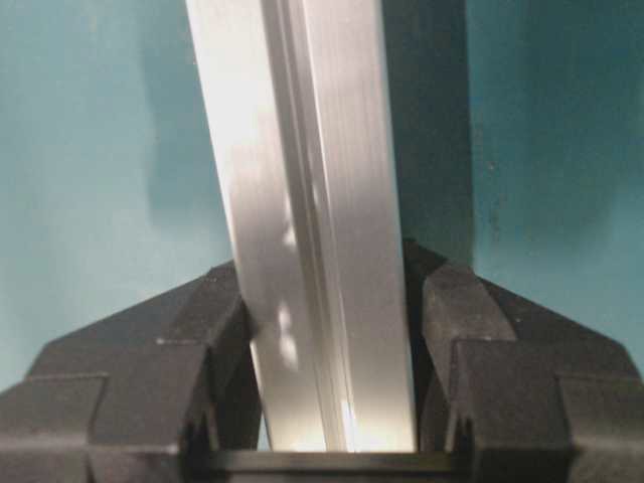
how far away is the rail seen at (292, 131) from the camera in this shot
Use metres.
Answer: 0.112 m.
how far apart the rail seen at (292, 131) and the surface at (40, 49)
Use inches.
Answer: 3.1 in.
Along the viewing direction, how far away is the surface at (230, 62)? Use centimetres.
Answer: 10.8 cm.
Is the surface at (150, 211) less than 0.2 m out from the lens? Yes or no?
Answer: Yes.
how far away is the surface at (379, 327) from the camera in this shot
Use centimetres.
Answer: 12.1 cm.
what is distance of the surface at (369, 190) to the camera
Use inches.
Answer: 4.5 in.
